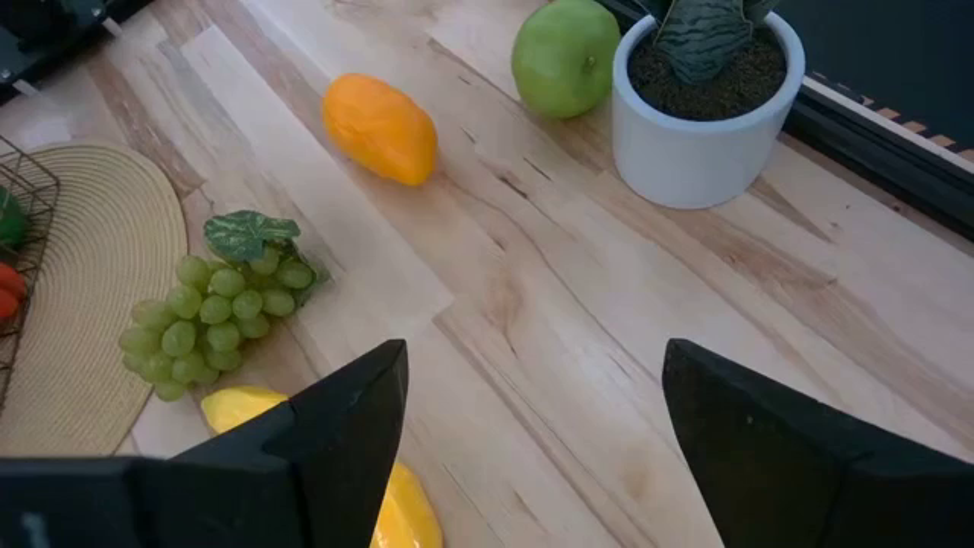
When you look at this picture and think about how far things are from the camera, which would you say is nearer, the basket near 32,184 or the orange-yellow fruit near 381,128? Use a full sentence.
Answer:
For the basket near 32,184 versus the orange-yellow fruit near 381,128, closer to the camera is the orange-yellow fruit.
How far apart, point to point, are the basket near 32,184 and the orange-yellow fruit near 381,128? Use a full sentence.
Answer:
The estimated distance from the orange-yellow fruit near 381,128 to the basket near 32,184 is 37.1 cm.
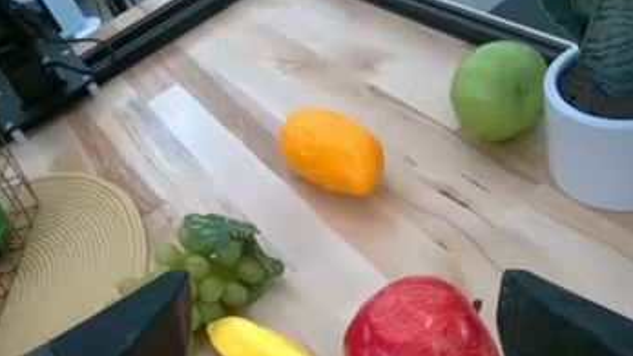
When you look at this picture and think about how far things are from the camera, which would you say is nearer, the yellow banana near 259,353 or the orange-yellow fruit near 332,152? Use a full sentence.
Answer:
For the yellow banana near 259,353 versus the orange-yellow fruit near 332,152, closer to the camera is the yellow banana.
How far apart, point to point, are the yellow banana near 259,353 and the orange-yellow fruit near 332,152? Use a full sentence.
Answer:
The estimated distance from the orange-yellow fruit near 332,152 to the yellow banana near 259,353 is 16.3 cm.
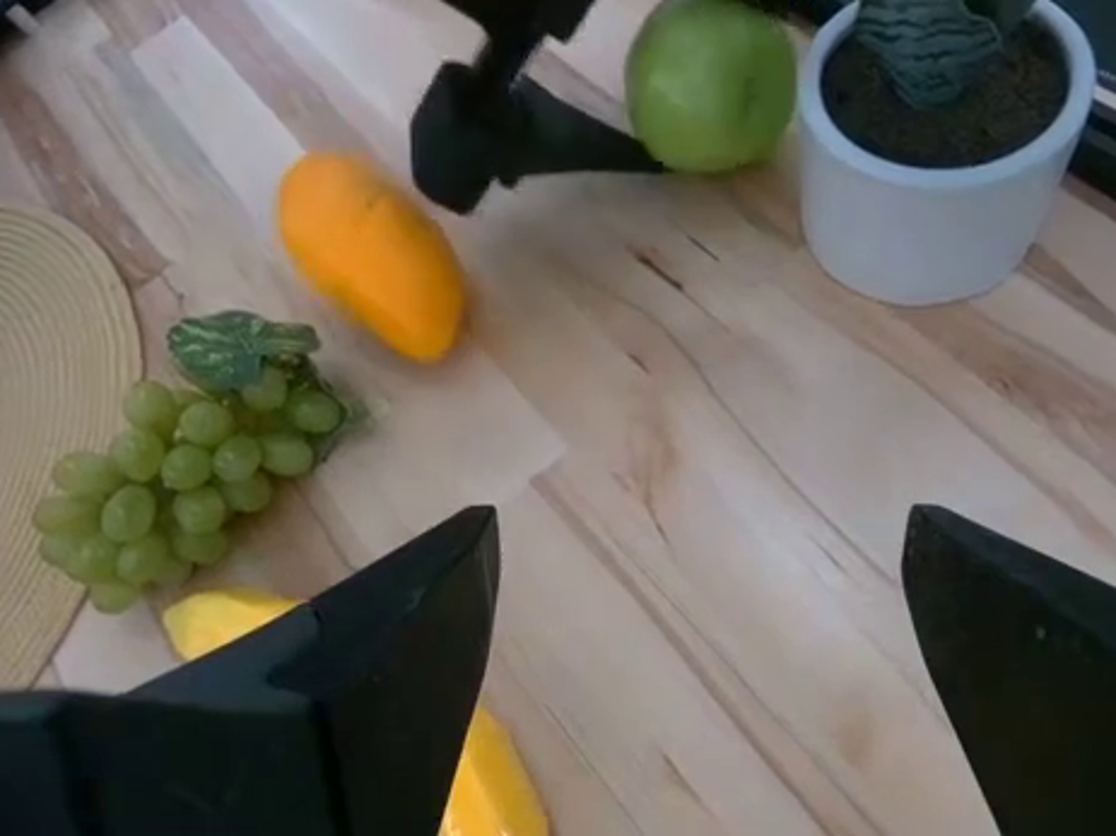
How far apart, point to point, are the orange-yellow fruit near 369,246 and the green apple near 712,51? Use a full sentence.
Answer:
The estimated distance from the green apple near 712,51 to the orange-yellow fruit near 369,246 is 15.5 cm.
